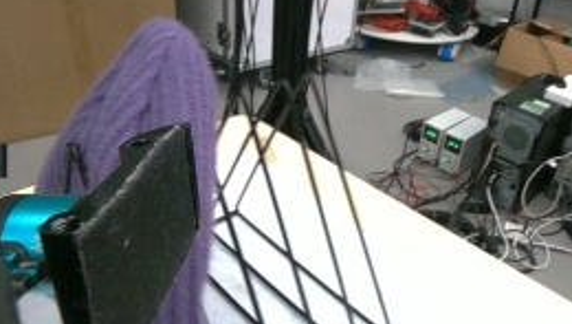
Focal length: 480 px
the depth at the surface at 27,298 in meters? Just the number. 0.38
Please report how much more distance separates the camera from the surface at 313,139 than from the hat at 150,87. Answer in meters. Just the number. 1.29
Depth to the surface at 540,120, please. Answer in meters. Just the number. 1.33
How much distance lies between the surface at 557,56 and the surface at 526,270, point to point in meters? Just the number. 1.33
The surface at 313,139 and the hat at 150,87: distance in meters? Just the number. 1.30
How far away from the viewer does the surface at 280,175 sit in meters? Just the number. 0.53
